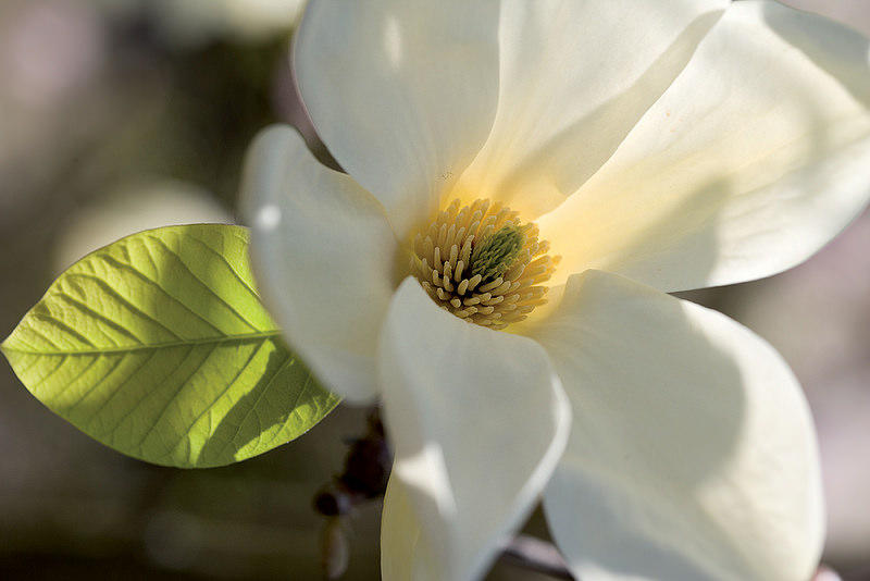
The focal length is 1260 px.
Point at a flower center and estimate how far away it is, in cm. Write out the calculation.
Position in the image: (483, 263)
Endpoints: (415, 237), (546, 288)
Size in pixels = sqrt((546 - 415)^2 + (288 - 237)^2) = 141 px
True size ≈ 2.7 cm
Distance from the camera = focal length * true size / size in pixels = 1260 * 2.7 / 141 = 24.1 cm
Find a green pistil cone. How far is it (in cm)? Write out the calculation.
Position in the image: (497, 252)
Endpoints: (473, 275), (522, 227)
Size in pixels = sqrt((522 - 473)^2 + (275 - 227)^2) = 69 px
True size ≈ 1.3 cm
Distance from the camera = focal length * true size / size in pixels = 1260 * 1.3 / 69 = 23.7 cm
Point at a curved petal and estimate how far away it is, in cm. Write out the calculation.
Position in the image: (318, 259)
Endpoints: (274, 126), (365, 398)
Size in pixels = sqrt((365 - 274)^2 + (398 - 126)^2) = 287 px
True size ≈ 4.4 cm
Distance from the camera = focal length * true size / size in pixels = 1260 * 4.4 / 287 = 19.3 cm
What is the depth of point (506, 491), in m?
0.187
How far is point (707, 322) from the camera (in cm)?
21.4
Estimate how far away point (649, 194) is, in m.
0.231
